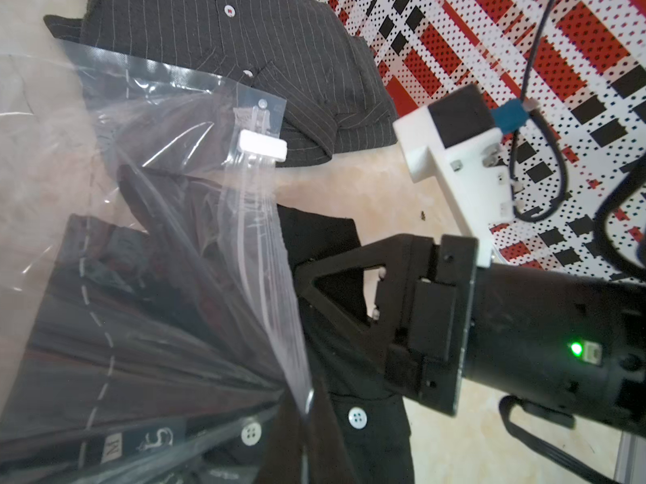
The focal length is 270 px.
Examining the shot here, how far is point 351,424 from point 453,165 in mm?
148

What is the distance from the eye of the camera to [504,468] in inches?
10.06

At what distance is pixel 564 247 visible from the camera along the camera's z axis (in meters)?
0.384

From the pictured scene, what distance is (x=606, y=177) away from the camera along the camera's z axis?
327mm

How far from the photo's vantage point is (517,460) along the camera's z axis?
265 mm

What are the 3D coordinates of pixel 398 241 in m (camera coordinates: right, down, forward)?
(0.037, 0.000, 0.141)

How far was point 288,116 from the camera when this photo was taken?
0.891ft

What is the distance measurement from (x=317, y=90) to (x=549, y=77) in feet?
0.850

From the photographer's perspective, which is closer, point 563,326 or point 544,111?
point 563,326

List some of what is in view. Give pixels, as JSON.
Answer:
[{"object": "vacuum bag", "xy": [170, 109]}]

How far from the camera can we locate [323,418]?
7.3cm

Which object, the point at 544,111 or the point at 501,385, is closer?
the point at 501,385

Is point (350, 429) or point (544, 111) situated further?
point (544, 111)

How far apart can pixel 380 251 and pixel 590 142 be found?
33.7 cm

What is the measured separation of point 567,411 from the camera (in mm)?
116

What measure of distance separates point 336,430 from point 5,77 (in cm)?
30.5

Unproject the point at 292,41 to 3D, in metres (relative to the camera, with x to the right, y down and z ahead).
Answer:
(-0.037, -0.217, 0.310)

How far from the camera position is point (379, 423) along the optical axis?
0.174 meters
